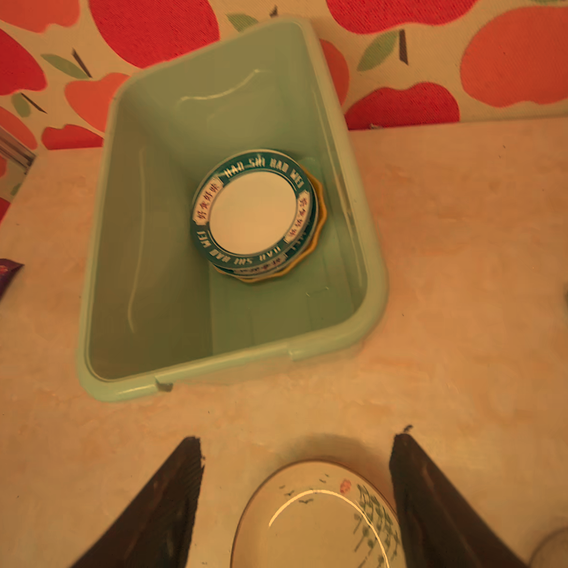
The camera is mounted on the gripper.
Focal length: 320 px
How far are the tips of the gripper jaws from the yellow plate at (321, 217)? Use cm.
approx 36.9 cm
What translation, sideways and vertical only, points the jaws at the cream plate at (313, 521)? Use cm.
Needs 2.1 cm to the right and 28.9 cm down to point at the cream plate at (313, 521).
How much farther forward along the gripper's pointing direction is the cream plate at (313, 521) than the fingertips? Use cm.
12.8 cm forward.
